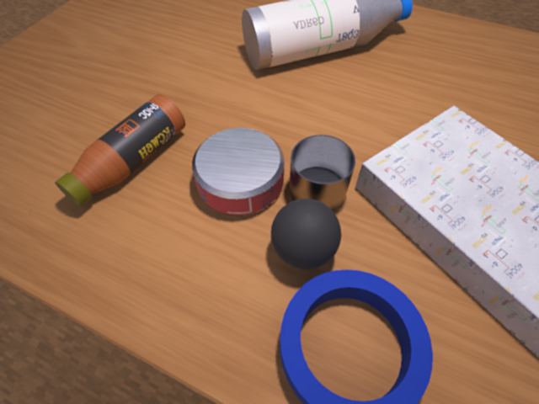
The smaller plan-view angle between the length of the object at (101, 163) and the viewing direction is 36°.
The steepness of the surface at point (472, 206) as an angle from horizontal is 0°.
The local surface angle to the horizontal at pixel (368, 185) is 90°.
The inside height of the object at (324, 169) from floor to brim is 43 millimeters.
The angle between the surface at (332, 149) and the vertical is 0°.
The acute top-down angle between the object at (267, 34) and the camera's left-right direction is 20°.
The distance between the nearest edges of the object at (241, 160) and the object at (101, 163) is 42 millimeters.
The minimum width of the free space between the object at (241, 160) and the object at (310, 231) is 24 millimeters.
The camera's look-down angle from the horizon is 56°.
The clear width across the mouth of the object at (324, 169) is 53 millimeters.
